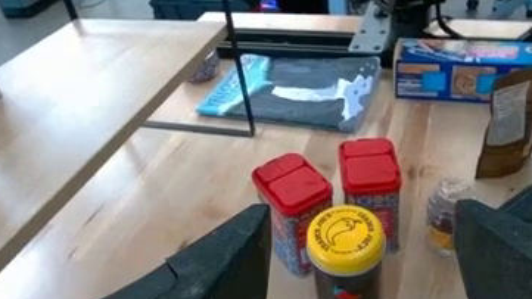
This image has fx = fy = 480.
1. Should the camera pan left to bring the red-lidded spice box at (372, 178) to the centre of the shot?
no
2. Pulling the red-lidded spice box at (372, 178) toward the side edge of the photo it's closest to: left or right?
right
